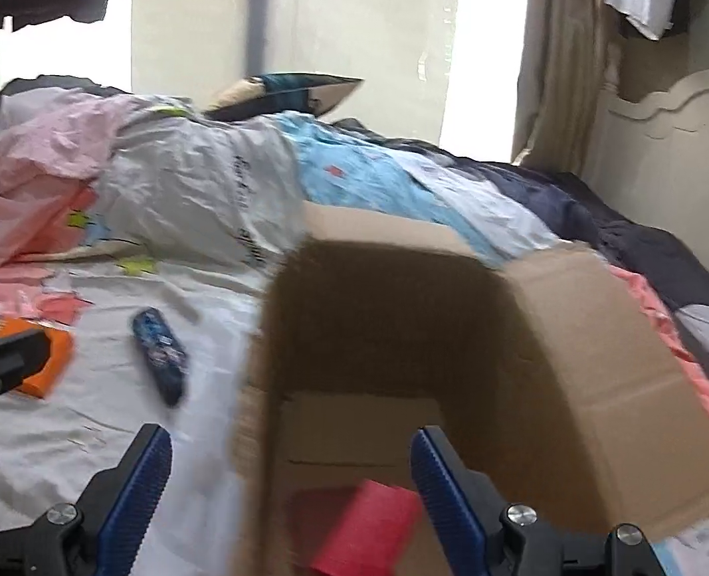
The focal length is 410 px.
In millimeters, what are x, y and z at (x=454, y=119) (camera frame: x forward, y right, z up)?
(1439, 398, 643)

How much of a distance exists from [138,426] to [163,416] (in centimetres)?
2.5

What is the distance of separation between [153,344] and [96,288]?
195 millimetres

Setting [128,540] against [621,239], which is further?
[621,239]

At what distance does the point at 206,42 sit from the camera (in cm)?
115.2

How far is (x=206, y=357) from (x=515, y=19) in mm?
1526

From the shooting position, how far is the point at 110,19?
3.331ft

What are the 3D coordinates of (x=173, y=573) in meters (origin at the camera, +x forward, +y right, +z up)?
(0.182, -0.103, -0.171)

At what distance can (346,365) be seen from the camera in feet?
1.186

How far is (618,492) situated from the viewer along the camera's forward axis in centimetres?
14.3

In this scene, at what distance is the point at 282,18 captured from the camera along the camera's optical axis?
1.159m

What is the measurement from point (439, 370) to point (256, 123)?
0.553m

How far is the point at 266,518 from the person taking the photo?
0.840ft

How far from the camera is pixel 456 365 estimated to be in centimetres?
36.9

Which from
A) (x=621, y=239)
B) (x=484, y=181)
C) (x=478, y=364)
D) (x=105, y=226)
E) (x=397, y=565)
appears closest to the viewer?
(x=397, y=565)

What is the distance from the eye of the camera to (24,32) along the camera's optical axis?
36.24 inches

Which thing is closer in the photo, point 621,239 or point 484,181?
point 484,181
